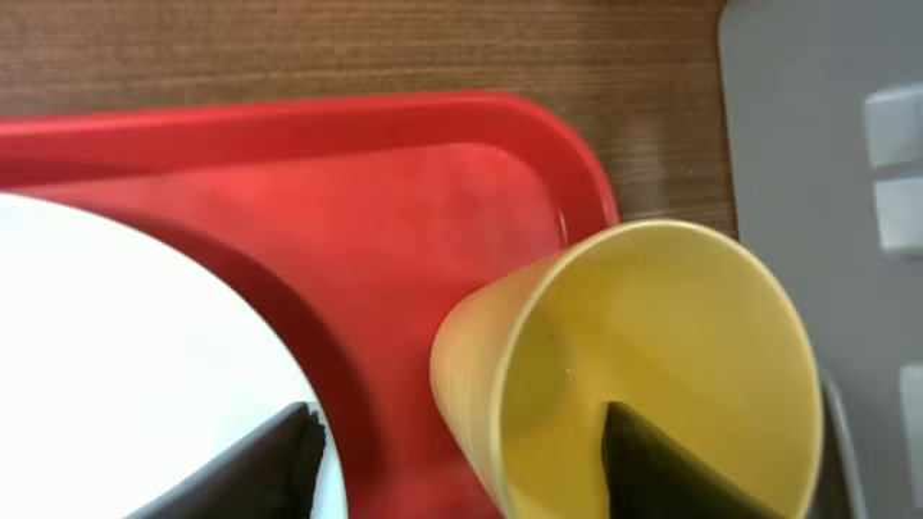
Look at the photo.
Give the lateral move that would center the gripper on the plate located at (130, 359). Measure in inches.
3.6 in left or so.
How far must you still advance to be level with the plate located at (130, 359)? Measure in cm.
3.4 cm or so.
